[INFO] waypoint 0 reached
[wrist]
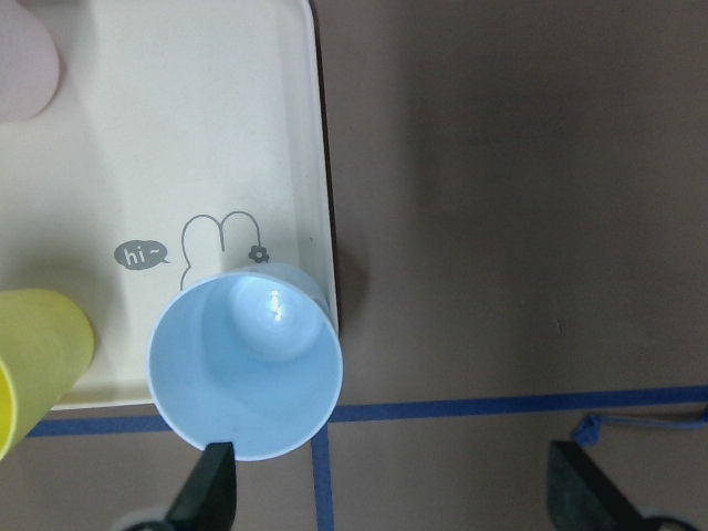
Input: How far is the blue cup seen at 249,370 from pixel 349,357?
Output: 2.2 inches
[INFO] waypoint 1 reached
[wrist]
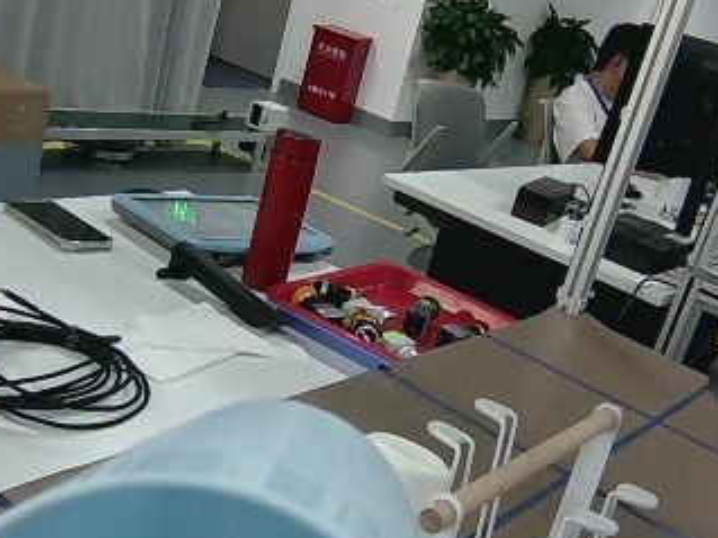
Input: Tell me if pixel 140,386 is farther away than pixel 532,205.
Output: no
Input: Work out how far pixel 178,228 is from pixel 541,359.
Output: 21.9 inches
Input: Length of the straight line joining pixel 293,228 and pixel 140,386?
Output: 16.0 inches
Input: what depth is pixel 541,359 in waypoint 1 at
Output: 50.0 inches
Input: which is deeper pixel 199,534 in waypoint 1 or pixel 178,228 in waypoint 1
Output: pixel 178,228 in waypoint 1
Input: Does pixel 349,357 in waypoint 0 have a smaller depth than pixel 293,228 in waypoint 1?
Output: yes
